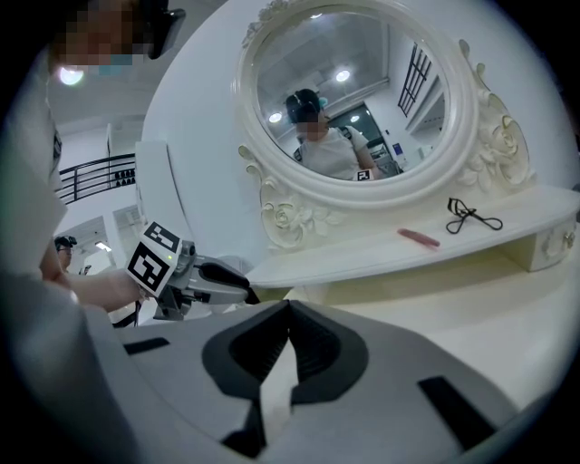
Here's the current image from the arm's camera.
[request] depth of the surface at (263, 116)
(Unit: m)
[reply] It's roughly 0.306 metres from the lens.
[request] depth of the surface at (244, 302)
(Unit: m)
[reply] It's roughly 0.218 metres from the lens.
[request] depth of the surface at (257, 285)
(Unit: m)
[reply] It's roughly 0.255 metres from the lens.
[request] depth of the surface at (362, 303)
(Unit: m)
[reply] It's roughly 0.211 metres from the lens.
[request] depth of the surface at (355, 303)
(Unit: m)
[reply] It's roughly 0.219 metres from the lens.
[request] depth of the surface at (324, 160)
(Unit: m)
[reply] It's roughly 0.272 metres from the lens.
